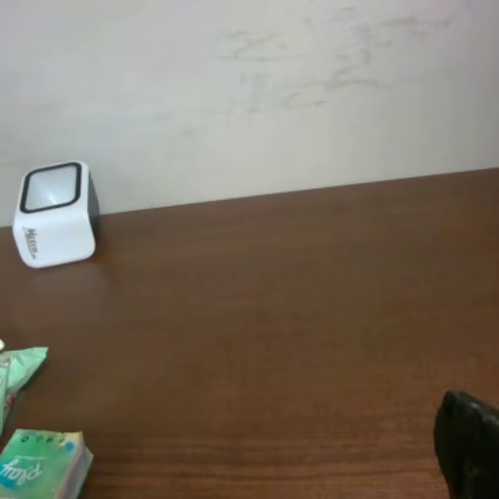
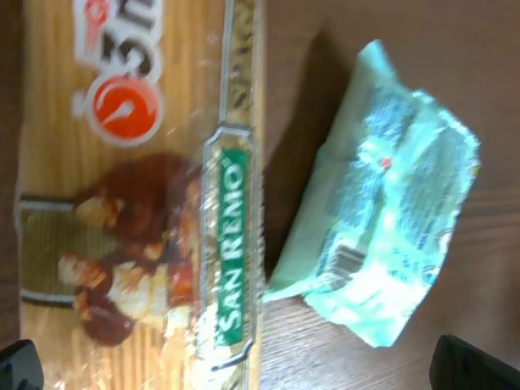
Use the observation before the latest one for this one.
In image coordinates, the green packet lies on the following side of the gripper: left.
